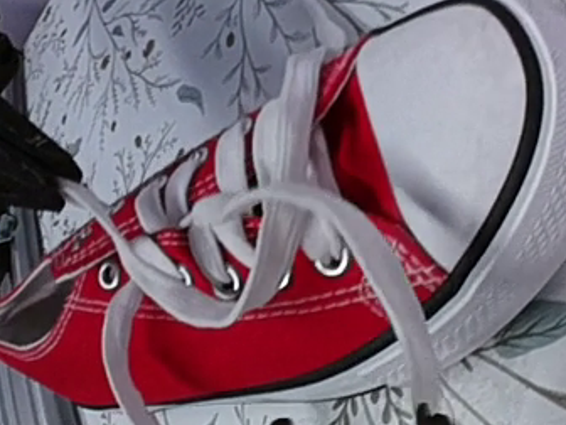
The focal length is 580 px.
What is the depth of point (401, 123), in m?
0.129
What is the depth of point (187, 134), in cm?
26.2
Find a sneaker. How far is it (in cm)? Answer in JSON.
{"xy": [415, 182], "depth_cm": 12.4}
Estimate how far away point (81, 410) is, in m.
0.255
